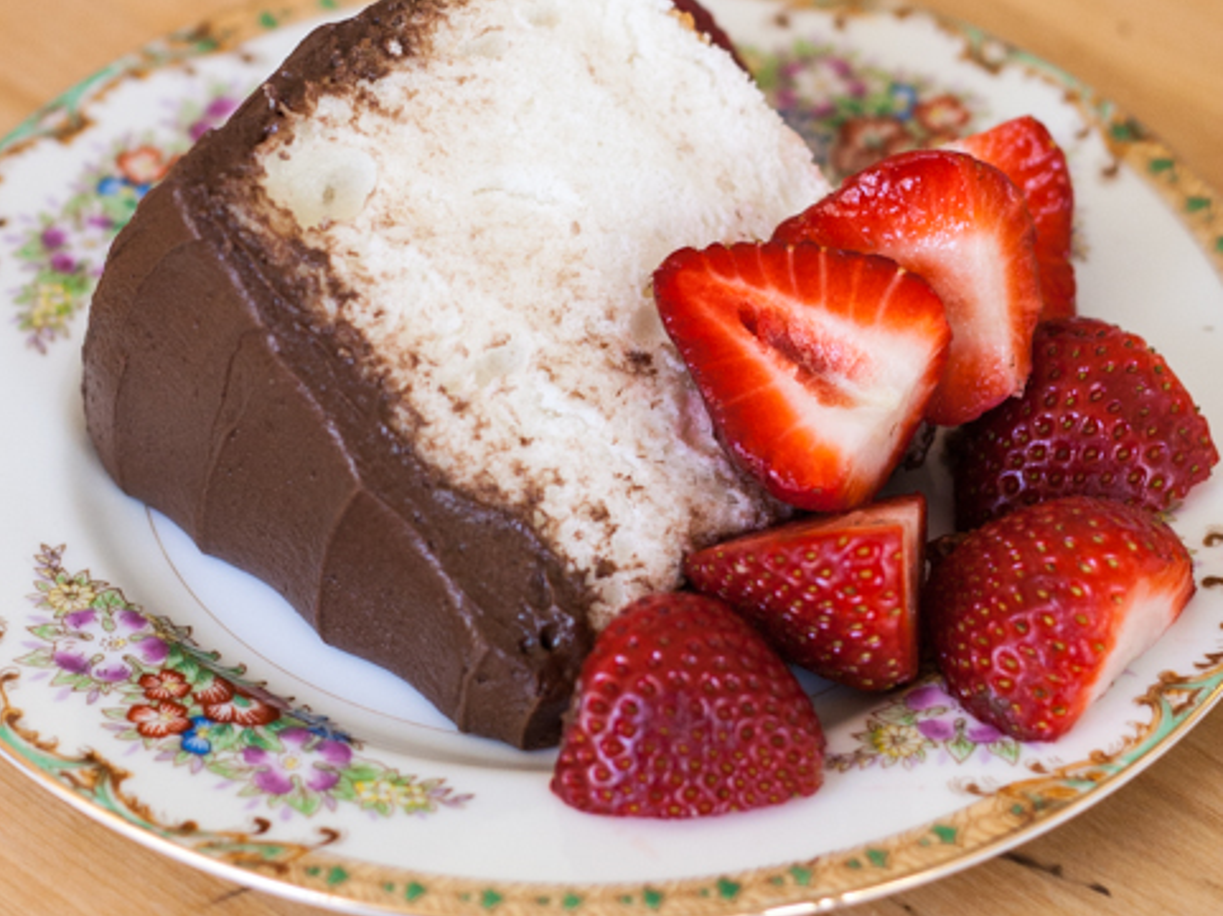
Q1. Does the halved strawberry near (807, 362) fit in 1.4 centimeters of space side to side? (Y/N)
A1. N

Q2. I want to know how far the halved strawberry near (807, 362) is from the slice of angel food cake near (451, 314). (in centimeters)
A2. The distance is about 4.1 centimeters.

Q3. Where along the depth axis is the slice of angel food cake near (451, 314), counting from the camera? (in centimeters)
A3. Somewhere near 33.3 centimeters.

